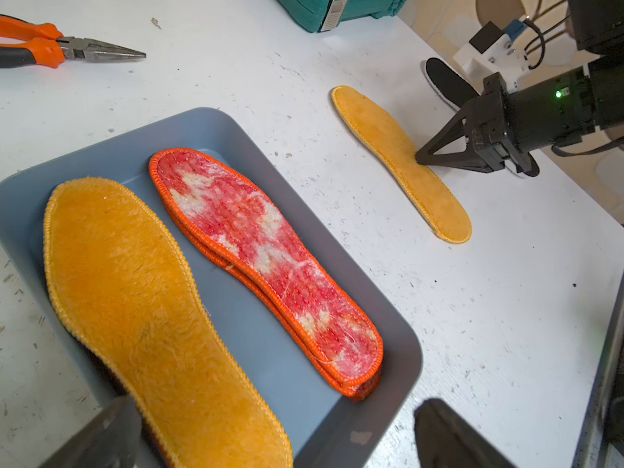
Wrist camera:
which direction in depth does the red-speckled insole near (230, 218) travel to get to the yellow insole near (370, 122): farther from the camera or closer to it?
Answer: farther
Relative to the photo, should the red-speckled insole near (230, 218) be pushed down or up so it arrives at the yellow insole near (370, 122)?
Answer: up
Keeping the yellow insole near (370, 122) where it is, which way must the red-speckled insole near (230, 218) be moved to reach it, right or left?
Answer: right
